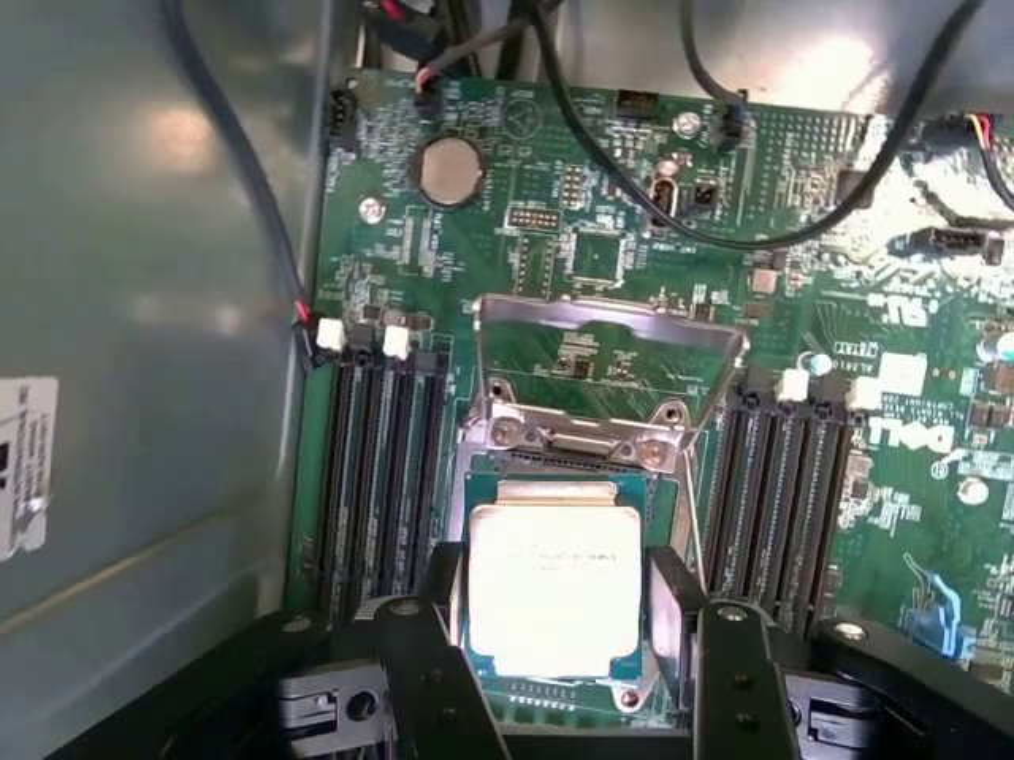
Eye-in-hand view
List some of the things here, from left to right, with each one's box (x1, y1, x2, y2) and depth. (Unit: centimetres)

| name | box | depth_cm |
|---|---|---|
| black cable | [160, 0, 309, 321] | 16.1 |
| green motherboard | [287, 71, 1014, 725] | 19.8 |
| black RAM slot | [317, 364, 353, 613] | 20.1 |
| black RAM slot | [339, 358, 383, 621] | 20.3 |
| black cable | [361, 24, 383, 70] | 20.7 |
| black RAM slot | [372, 366, 417, 597] | 20.1 |
| black RAM slot | [406, 355, 447, 592] | 20.2 |
| black cable | [423, 0, 562, 79] | 16.8 |
| metal CPU socket bracket | [448, 294, 749, 542] | 19.2 |
| black cable | [494, 0, 524, 81] | 21.0 |
| black RAM slot | [748, 405, 806, 613] | 19.2 |

